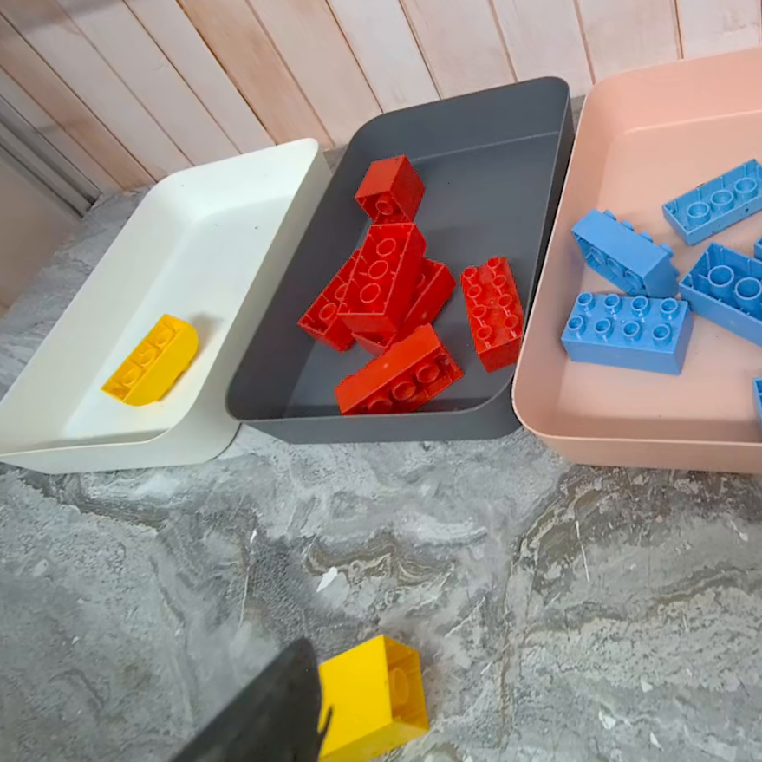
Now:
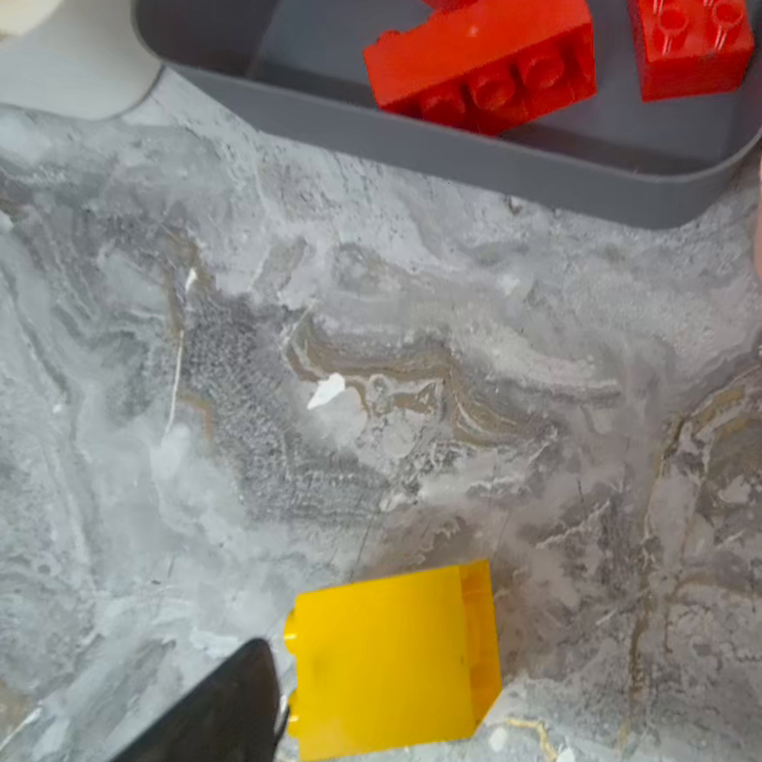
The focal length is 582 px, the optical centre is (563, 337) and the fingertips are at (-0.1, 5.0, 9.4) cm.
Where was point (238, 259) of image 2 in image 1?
[279, 517]
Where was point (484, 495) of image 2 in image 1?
[415, 614]
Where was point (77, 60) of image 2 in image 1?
[195, 435]
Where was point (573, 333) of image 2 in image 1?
[460, 507]
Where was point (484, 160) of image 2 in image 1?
[401, 426]
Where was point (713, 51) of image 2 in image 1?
[508, 341]
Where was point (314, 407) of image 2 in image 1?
[320, 590]
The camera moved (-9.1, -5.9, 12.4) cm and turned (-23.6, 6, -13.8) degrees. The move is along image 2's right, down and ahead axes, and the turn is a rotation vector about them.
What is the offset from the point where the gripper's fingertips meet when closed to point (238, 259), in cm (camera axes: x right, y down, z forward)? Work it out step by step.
In image 1: (279, 517)
Lens distortion: small, but non-square pixels can throw off triangulation
Depth by eye ≈ 19.1 cm
Right of the camera ≈ -10.6 cm
Down from the camera ≈ -2.4 cm
Offset = (right, down, depth) - fingertips = (-10.6, -2.4, 19.1) - (-0.1, 5.0, 9.4) = (-10.5, -7.4, 9.7) cm
Would closing now pinch that exact spot? no
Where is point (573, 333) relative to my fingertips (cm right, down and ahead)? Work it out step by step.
In image 1: (460, 507)
Lens distortion: small
With the camera's turn undone = (460, 507) rotated by (23.6, -6, 13.8) degrees = (390, 229)
Disparity in x = 390 - 573 = -183 px
Pixels from centre = 390 - 563 = -173 px
Depth = (focal length · move right - pixels from centre · move ahead) / disparity = (582 · (-9.1) - (-173) · 12.4) / (-183) = (-5296.2 - (-2145.2)) / (-183) = -3151 / (-183) = 17.2 cm
Right of the camera = (x - centre x) · depth / focal length = (573 - 563) · 17.2 / 582 = 0.3 cm
Down from the camera = (y - centre y) · depth / focal length = (333 - 337) · 17.2 / 582 = -0.1 cm
Offset = (right, down, depth) - fingertips = (0.3, -0.1, 17.2) - (-0.1, 5.0, 9.4) = (0.4, -5.1, 7.8) cm
Would closing now pinch that exact spot? no
